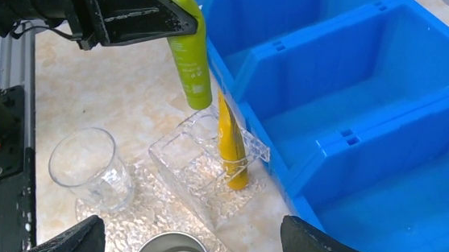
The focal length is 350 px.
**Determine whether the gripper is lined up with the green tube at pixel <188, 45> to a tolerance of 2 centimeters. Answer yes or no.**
No

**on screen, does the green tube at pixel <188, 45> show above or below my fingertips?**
Above

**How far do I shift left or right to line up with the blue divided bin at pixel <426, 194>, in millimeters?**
261 millimeters right

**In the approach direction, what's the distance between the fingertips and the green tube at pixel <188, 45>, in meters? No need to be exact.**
About 0.21 meters

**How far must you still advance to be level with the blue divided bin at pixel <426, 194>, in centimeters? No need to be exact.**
About 16 centimeters

